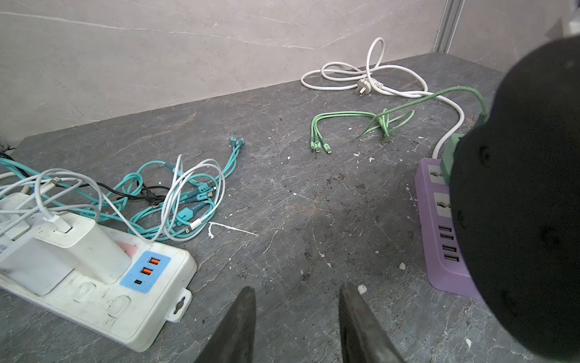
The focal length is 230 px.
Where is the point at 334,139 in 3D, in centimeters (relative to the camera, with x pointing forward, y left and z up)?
(41.3, -8.1, 7.2)

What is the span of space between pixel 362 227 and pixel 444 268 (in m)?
0.091

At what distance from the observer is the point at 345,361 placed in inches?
3.47

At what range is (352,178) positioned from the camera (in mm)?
340

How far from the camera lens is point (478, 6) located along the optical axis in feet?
2.023

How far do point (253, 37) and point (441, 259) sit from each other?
1.859ft

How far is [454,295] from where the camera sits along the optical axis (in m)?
0.221

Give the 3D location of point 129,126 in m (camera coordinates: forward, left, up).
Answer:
(0.496, 0.338, 0.111)

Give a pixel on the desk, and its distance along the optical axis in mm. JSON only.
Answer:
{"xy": [307, 205], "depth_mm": 311}

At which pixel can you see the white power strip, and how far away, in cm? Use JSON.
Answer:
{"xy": [109, 305], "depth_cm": 21.0}

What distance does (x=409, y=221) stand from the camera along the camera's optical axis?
281 millimetres

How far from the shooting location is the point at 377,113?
0.464 m

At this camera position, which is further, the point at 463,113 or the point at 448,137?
the point at 463,113

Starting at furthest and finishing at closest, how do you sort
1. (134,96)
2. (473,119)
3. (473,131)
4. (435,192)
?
1. (134,96)
2. (473,119)
3. (435,192)
4. (473,131)

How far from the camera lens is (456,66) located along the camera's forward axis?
612mm

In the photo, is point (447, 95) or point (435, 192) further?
point (447, 95)

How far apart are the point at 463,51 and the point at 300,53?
0.527 m

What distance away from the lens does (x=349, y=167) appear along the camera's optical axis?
14.12 inches

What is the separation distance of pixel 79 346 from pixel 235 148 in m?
0.264
